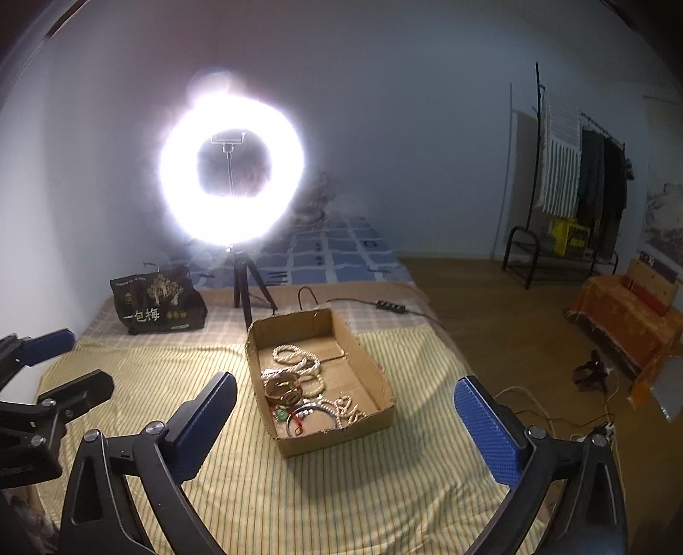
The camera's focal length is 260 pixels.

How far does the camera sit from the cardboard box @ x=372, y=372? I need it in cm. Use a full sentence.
As far as I can tell, the cardboard box @ x=372, y=372 is 38.9 centimeters from the camera.

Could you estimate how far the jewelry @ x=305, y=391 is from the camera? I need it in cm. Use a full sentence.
The picture puts the jewelry @ x=305, y=391 at a depth of 40.5 centimeters.

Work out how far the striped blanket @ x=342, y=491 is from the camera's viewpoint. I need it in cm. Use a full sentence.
Along the camera's viewing axis, the striped blanket @ x=342, y=491 is 25.7 centimeters out.

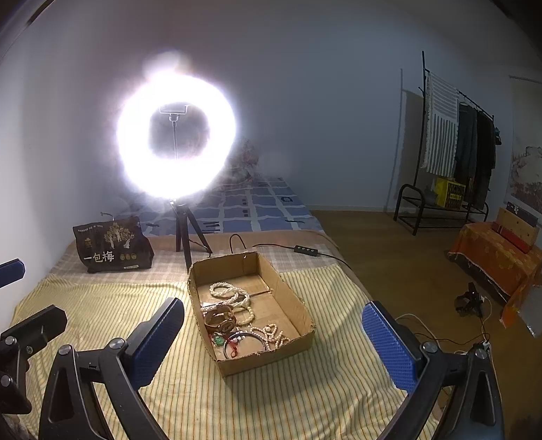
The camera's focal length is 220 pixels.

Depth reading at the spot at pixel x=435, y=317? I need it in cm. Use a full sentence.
The range from the camera to the spot at pixel x=435, y=317 is 72.6 centimeters.

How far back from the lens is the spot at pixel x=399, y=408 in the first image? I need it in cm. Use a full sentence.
As far as I can tell, the spot at pixel x=399, y=408 in the first image is 37.5 centimeters from the camera.

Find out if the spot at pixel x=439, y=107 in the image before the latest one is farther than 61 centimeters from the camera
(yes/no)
Yes.

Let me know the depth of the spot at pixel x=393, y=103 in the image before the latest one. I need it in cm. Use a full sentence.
The z-distance from the camera to the spot at pixel x=393, y=103 in the image before the latest one is 138.8 centimeters.

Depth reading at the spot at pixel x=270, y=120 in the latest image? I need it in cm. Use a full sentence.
From the lens, the spot at pixel x=270, y=120 in the latest image is about 162.9 centimeters away.

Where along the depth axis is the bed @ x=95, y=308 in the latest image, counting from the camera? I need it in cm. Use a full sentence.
In camera coordinates, the bed @ x=95, y=308 in the latest image has a depth of 34.6 centimeters.

